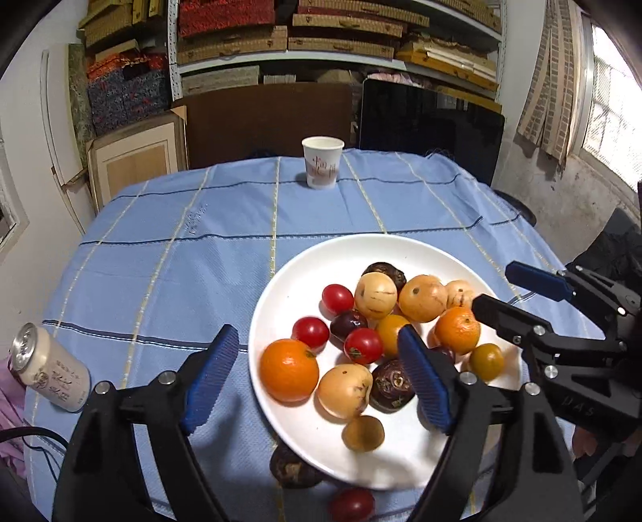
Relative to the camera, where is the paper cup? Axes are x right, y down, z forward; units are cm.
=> (0.8, -18.4, 37.2)
